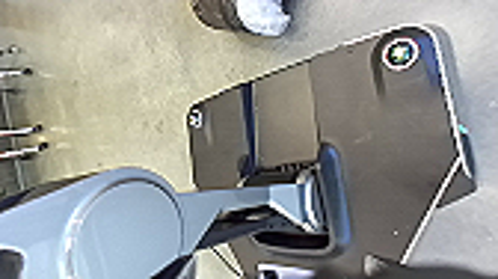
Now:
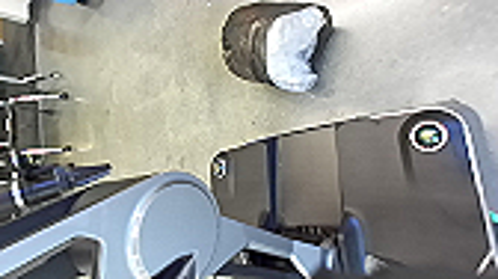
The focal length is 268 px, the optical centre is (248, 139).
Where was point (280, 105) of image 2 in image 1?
[254, 55]
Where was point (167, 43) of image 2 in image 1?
[131, 0]
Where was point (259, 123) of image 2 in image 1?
[234, 75]
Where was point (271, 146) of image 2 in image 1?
[247, 92]
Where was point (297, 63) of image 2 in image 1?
[269, 5]
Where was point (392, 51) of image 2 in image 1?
out of view
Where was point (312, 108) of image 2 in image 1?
[286, 54]
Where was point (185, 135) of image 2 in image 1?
[160, 98]
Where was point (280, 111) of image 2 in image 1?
[254, 61]
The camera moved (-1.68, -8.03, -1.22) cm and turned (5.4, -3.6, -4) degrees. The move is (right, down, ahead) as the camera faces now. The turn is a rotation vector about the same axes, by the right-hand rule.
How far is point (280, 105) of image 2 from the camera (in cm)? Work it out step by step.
Same point in image 1: (254, 55)
Lens distortion: small
Corrected for the turn = (254, 55) rotated by (-5.4, 3.6, 4) degrees = (275, 83)
Shift in y = 83 - 105 = -22 px
Pixels from centre = 83 - 139 = -56 px
Depth = (focal length · move down - pixels from centre · move ahead) / shift = (268 · (-8.03) - (-56) · (-1.22)) / (-22) = (-2152.04 - 68.32) / (-22) = -2220.36 / (-22) = 100.9 cm
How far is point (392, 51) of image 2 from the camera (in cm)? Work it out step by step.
Same point in image 1: out of view, so can't triangulate
Depth by eye ≈ 76.6 cm
